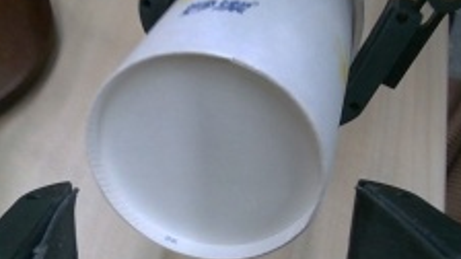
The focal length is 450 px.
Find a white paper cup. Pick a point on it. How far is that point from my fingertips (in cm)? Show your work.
Where the fingertips would meet: at (209, 212), depth ~ 11.4 cm
White paper cup: at (215, 120), depth ~ 9.1 cm
Ahead = object depth - fingertip depth = 9.1 - 11.4 = -2.3 cm
Right of the fingertips ~ -0.1 cm
Down from the fingertips ~ -2.0 cm
Straight-line distance = sqrt(ahead**2 + right**2 + down**2) = sqrt((-2.3)**2 + (-0.1)**2 + (-2.0)**2) = 3.0 cm
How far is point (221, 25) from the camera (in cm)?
8.9
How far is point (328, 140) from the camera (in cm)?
8.8
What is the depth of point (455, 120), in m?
0.27
